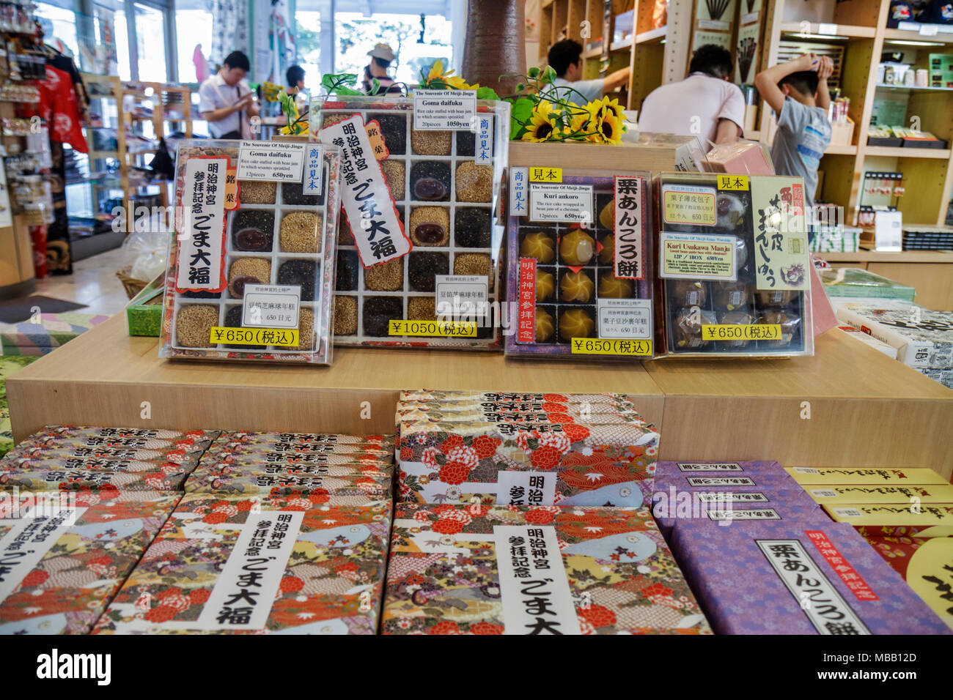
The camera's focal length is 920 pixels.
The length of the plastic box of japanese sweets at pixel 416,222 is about 21 cm.
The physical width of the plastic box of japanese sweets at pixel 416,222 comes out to 14 cm.
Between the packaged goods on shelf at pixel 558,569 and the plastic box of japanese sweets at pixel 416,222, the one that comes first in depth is the packaged goods on shelf.
